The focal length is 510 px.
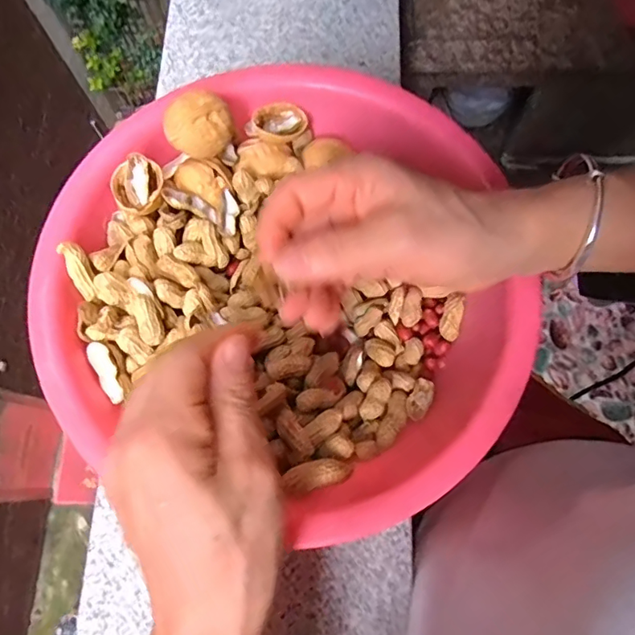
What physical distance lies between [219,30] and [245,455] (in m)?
0.383

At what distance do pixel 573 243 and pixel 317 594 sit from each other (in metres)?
0.239

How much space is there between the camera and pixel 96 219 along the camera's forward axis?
0.981 ft

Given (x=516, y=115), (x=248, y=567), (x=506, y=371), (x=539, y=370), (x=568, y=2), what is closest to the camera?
(x=248, y=567)

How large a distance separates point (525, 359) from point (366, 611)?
17.4cm

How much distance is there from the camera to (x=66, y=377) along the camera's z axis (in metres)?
0.260

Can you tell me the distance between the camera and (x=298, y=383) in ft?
0.997

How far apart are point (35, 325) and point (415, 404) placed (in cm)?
21.3

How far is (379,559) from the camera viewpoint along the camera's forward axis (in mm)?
305

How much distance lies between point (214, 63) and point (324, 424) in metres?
0.311

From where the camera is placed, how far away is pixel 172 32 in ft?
1.389

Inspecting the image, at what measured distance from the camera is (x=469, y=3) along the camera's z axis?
0.701m

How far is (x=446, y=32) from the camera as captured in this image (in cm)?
67.3

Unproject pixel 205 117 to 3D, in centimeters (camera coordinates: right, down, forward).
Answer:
(-6.2, -11.1, 28.2)

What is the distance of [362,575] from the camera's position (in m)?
0.302

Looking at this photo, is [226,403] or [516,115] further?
[516,115]

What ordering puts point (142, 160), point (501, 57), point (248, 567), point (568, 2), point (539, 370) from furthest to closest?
point (539, 370), point (568, 2), point (501, 57), point (142, 160), point (248, 567)

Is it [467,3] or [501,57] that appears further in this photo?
[467,3]

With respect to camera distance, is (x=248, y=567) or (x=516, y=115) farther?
(x=516, y=115)

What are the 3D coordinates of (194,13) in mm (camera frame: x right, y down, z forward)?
(-105, -258, 429)

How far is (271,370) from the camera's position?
295 mm

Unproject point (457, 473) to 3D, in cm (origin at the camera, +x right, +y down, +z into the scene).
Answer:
(6.8, 7.5, 24.4)

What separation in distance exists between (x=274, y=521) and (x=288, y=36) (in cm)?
38.9
